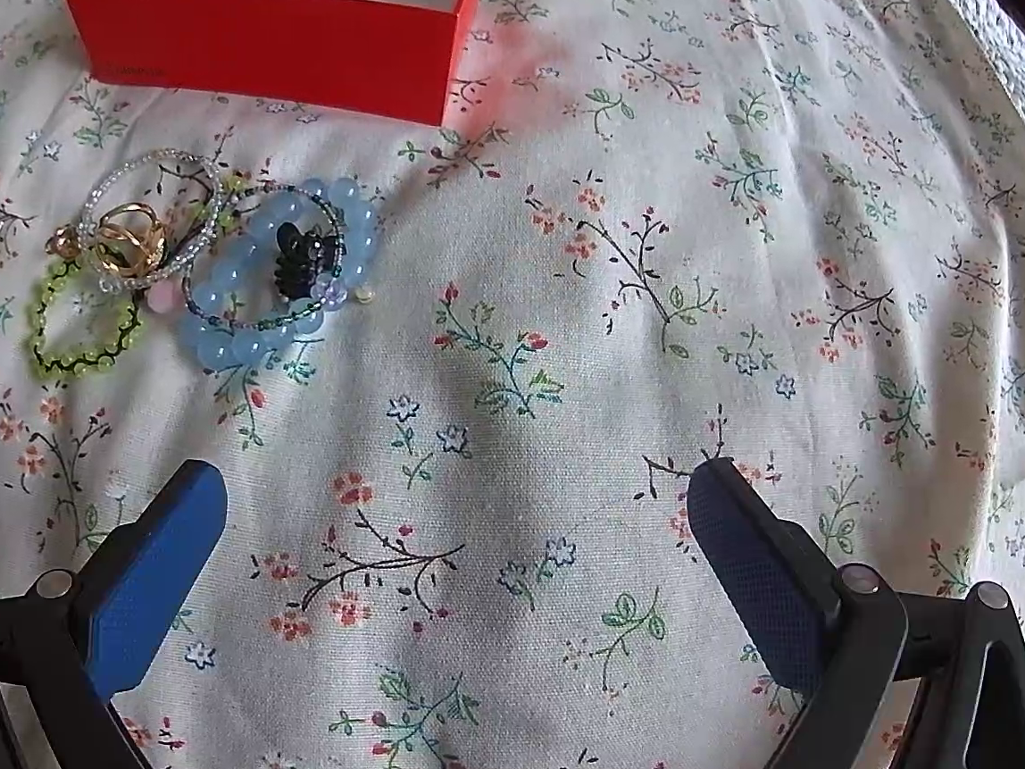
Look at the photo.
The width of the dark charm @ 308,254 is 2.0 centimeters.
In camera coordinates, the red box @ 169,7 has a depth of 17.2 centimeters.
